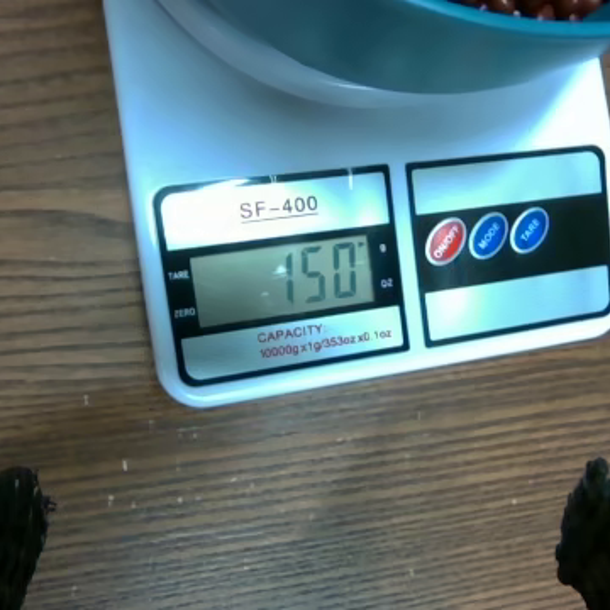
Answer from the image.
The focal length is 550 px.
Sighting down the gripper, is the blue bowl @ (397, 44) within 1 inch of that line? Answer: No.
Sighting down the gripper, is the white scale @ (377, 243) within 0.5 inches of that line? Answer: No.
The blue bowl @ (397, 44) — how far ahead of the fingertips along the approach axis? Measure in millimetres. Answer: Around 34 millimetres.
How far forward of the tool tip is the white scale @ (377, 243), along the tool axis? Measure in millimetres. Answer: Around 85 millimetres.
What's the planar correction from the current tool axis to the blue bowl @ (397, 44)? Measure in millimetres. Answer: Right 15 millimetres, up 71 millimetres.
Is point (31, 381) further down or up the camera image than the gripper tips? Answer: Up.
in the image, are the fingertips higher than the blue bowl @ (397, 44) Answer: No.
